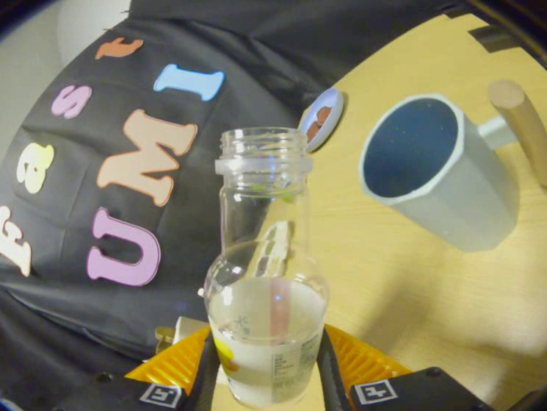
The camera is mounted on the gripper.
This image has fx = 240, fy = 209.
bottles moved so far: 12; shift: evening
[request] Distance of the point at (352, 98) from the lens? (Unit: centimeters)
[reply] The camera is 55.0 cm from the point at (352, 98).
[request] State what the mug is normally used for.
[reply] Drinking beverages
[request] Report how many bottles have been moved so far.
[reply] 12 bottles
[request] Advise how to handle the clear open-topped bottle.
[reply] Keep it upright and grip gently
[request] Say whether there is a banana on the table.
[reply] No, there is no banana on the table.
[request] From the pale grey cup at (441, 172), how far is the wooden table at (455, 305)? (Unit: centimeters)
[reply] roughly 15.5 cm
